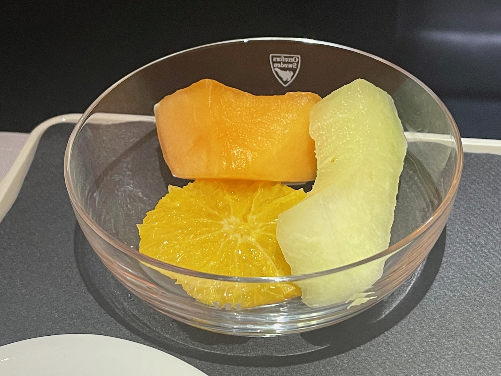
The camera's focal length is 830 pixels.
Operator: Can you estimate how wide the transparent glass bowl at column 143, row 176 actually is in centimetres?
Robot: Around 14.2 centimetres.
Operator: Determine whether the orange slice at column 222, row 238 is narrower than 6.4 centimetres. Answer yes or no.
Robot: Yes.
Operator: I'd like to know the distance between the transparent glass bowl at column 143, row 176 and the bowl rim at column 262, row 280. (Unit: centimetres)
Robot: Around 10.0 centimetres.
